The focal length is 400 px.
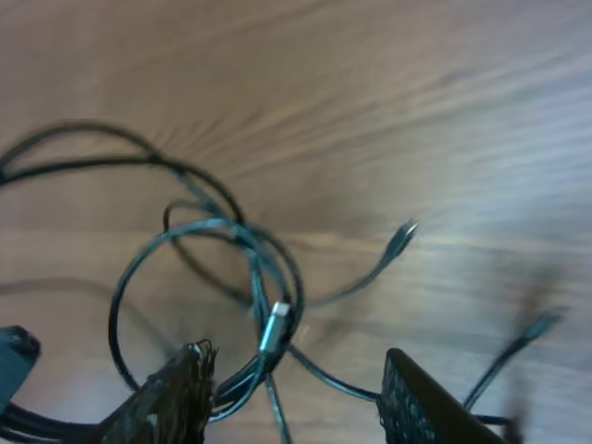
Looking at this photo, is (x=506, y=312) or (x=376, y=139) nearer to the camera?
(x=506, y=312)

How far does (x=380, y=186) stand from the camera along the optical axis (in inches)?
12.79

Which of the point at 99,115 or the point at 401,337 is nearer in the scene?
the point at 401,337

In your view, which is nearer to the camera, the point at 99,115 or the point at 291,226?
the point at 291,226

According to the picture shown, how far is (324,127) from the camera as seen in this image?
0.352 m

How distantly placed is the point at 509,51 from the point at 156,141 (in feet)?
1.211

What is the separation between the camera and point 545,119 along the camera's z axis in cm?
26.4

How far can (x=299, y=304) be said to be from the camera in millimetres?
362

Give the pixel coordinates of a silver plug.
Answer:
[275,327]

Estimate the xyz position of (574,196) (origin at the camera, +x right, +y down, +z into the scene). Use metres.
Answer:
(0.181, -0.016, 0.256)

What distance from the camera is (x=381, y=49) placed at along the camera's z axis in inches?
12.81

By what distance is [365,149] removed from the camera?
0.332 metres

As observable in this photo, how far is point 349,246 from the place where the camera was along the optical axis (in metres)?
0.339

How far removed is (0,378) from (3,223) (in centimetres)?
62.4

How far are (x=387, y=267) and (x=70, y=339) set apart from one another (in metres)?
0.470

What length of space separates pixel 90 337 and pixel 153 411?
1.791ft

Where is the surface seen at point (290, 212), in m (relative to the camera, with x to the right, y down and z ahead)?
(-0.005, -0.009, 0.370)

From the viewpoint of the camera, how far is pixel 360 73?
0.335 meters
